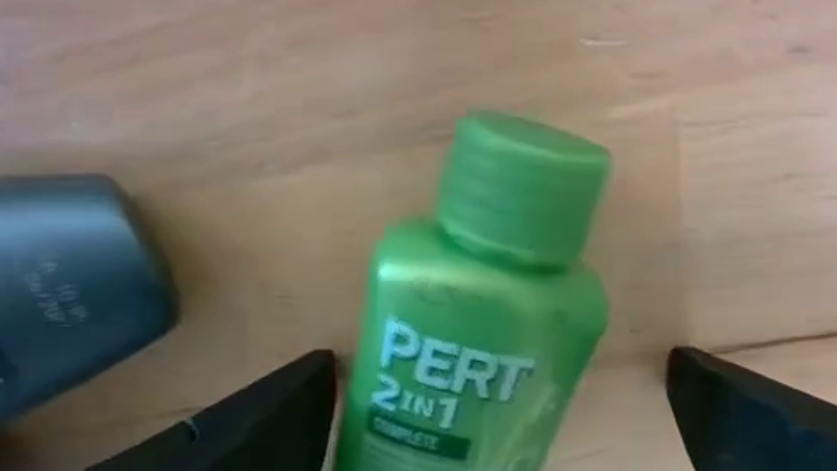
1. To bring the green PERT bottle @ [466, 390] to the grey bottle @ [24, 296], is the motion to the right or to the left in the image? Answer in JSON.
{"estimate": "left"}
2. On screen, relative to the green PERT bottle @ [466, 390], is the grey bottle @ [24, 296] up or down? Answer in JSON.
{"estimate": "up"}
